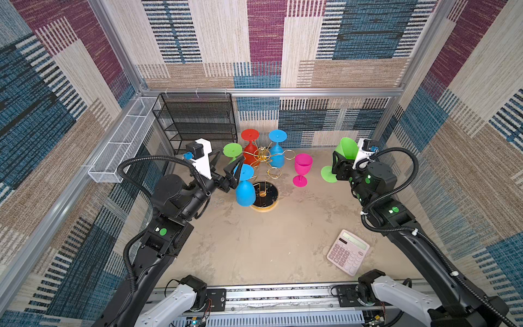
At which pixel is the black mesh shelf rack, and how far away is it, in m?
(183, 118), 1.090 m
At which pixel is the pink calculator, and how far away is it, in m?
(347, 246), 0.853 m
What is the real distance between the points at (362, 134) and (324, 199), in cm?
48.3
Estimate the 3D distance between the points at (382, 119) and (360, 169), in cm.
64.6
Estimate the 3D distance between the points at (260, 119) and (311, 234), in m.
0.633
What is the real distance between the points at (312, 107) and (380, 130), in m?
0.414
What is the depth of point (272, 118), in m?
1.110
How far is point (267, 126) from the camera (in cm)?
114.7
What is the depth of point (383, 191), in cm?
49.9
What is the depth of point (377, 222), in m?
0.504
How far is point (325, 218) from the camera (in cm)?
95.3
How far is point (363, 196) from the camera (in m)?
0.554
